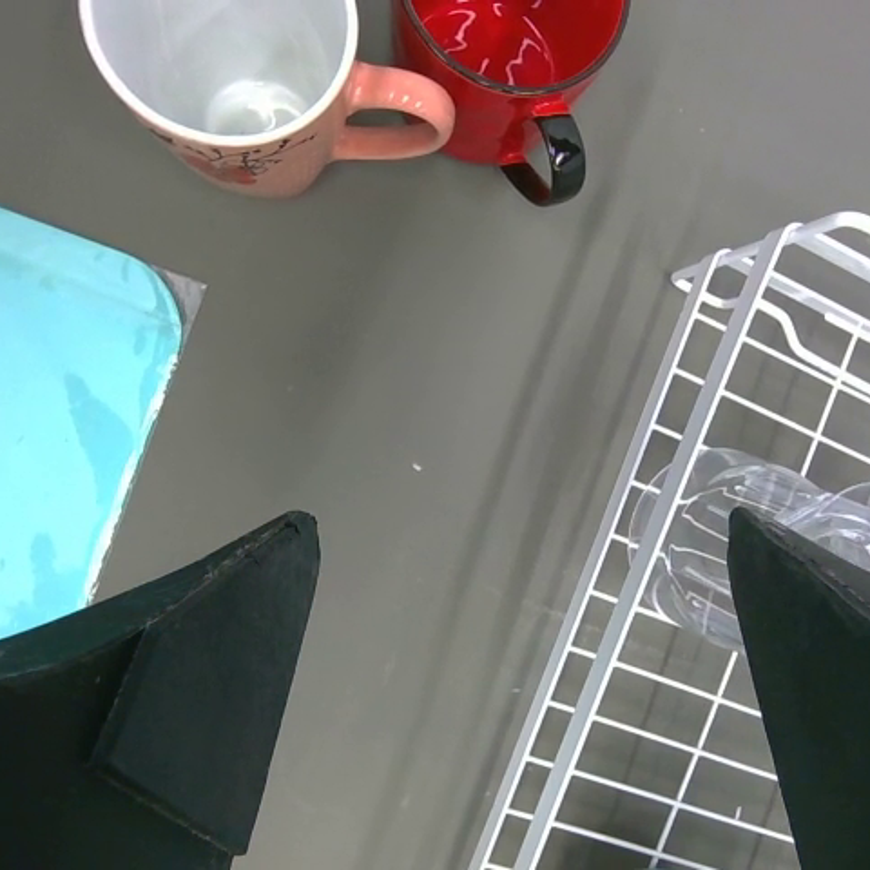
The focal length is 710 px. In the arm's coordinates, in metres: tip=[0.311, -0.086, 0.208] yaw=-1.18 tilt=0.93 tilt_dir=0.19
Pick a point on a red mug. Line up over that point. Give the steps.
Red mug: at (512, 62)
Going straight down, the gripper lands at: (421, 489)
Offset right in the image ≈ 0.040 m
Offset up in the image ≈ 0.199 m
Image right, in the arm's axes = (cos(yaw), sin(yaw)) = (cos(-1.18), sin(-1.18)) = (0.381, -0.925)
Image up, in the arm's axes = (-sin(yaw), cos(yaw)) = (0.925, 0.381)
Move = offset right × image right + offset up × image up = 0.040 × (0.381, -0.925) + 0.199 × (0.925, 0.381) = (0.199, 0.039) m
New position = tip + move = (0.311, -0.086) + (0.199, 0.039) = (0.510, -0.047) m
Length of the move = √(0.199² + 0.039²) = 0.203 m
Lined up already (within 0.02 m)? 0.203 ≥ 0.02, so no
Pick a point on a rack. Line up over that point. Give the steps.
Rack: at (773, 348)
Going straight down, the gripper lands at: (421, 489)
Offset right in the image ≈ 0.183 m
Offset up in the image ≈ 0.071 m
Image right, in the arm's axes = (cos(yaw), sin(yaw)) = (cos(-1.18), sin(-1.18)) = (0.381, -0.925)
Image up, in the arm's axes = (-sin(yaw), cos(yaw)) = (0.925, 0.381)
Move = offset right × image right + offset up × image up = 0.183 × (0.381, -0.925) + 0.071 × (0.925, 0.381) = (0.135, -0.142) m
New position = tip + move = (0.311, -0.086) + (0.135, -0.142) = (0.446, -0.228) m
Length of the move = √(0.135² + (-0.142)²) = 0.196 m
Lined up already (within 0.02 m)? 0.196 ≥ 0.02, so no
